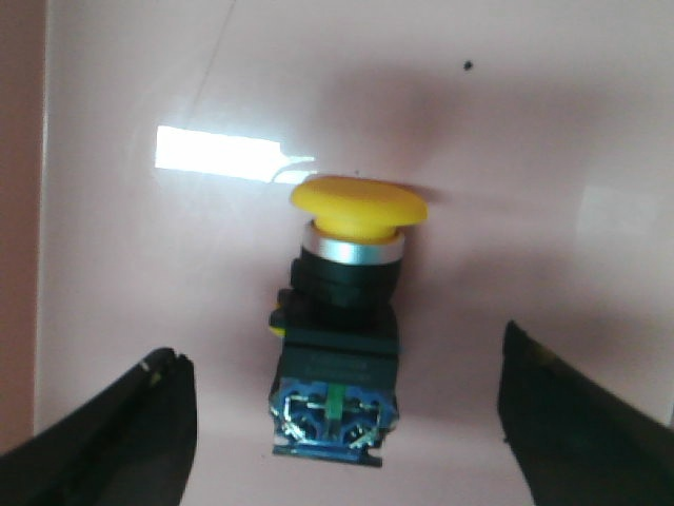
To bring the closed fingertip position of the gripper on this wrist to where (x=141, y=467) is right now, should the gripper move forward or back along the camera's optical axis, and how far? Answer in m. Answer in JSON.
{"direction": "back", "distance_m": 0.026}

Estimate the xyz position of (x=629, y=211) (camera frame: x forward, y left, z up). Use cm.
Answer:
(16.5, -9.3, 0.9)

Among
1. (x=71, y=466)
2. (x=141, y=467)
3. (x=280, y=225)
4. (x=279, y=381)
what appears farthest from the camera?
(x=280, y=225)

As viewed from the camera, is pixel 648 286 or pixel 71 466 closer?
pixel 71 466

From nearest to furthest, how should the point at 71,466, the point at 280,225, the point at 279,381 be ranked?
the point at 71,466, the point at 279,381, the point at 280,225

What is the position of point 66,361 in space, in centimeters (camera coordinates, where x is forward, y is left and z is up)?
(17.4, 8.9, -4.0)

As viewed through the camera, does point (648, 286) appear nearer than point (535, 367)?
No

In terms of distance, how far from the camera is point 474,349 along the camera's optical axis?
17.3cm

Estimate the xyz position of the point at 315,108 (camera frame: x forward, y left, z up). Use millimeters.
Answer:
(159, 6, 41)

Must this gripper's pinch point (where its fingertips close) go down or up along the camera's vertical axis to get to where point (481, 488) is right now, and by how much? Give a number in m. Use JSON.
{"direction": "down", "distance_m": 0.054}

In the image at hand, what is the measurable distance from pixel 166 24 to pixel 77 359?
0.111m

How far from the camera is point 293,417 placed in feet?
0.474

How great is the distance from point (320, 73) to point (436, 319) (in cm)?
8.7

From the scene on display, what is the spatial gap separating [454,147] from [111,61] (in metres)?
0.107

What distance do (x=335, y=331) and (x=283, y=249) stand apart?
0.126 feet

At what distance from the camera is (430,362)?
17.4cm

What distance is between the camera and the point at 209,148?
16.1cm

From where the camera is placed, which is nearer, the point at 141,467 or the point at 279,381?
the point at 141,467

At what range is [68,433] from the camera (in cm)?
8.0

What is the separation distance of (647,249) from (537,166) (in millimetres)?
45

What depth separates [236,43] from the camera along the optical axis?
0.156 meters

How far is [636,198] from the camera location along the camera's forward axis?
0.538 feet

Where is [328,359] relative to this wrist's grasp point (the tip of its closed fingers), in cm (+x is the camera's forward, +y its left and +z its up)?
(2.3, 0.5, 0.0)

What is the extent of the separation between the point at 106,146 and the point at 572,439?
0.480 ft

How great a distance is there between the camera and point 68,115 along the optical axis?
0.524 feet

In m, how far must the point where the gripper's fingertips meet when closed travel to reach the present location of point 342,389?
0.027

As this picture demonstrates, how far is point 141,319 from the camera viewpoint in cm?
17.2
